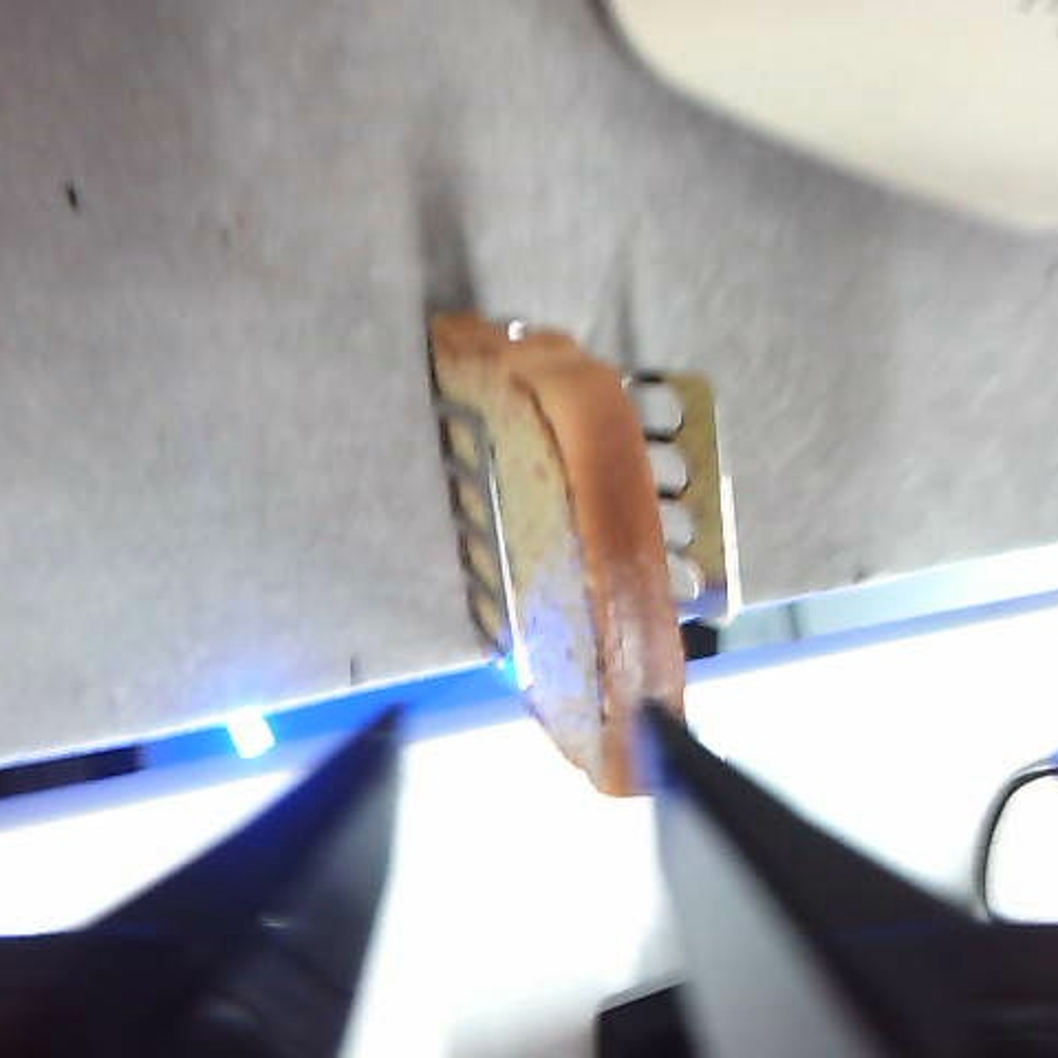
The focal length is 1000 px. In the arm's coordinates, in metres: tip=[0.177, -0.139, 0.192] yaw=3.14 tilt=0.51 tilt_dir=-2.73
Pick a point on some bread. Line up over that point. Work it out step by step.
Bread: at (580, 523)
Where the gripper would land: (241, 534)
Error right in the image ≈ 0.039 m
Error up in the image ≈ 0.018 m
Image right, in the arm's axes = (cos(yaw), sin(yaw)) = (cos(3.14), sin(3.14)) = (-1.000, 0.002)
Image up, in the arm's axes = (-sin(yaw), cos(yaw)) = (-0.002, -1.000)
Move = error right · image right + error up · image up = 0.039 · (-1.000, 0.002) + 0.018 · (-0.002, -1.000) = (-0.039, -0.018) m
Goal = tip + move = (0.177, -0.139) + (-0.039, -0.018) = (0.138, -0.157) m
Distance to move = √((-0.039)² + (-0.018)²) = 0.043 m
Lined up before moving (within 0.02 m)? 0.043 ≥ 0.02, so no
